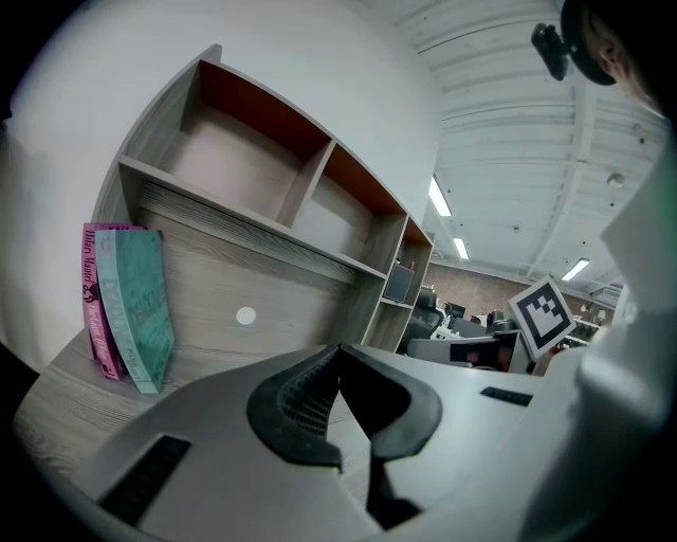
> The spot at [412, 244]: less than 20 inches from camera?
No.
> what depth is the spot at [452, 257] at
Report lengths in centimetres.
447.6 centimetres.
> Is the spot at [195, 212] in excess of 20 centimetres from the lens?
Yes.
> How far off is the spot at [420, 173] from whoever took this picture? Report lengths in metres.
0.714 metres.
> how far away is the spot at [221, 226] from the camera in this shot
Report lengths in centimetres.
29.2 centimetres.
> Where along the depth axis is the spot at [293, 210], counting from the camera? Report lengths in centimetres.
29.0 centimetres.
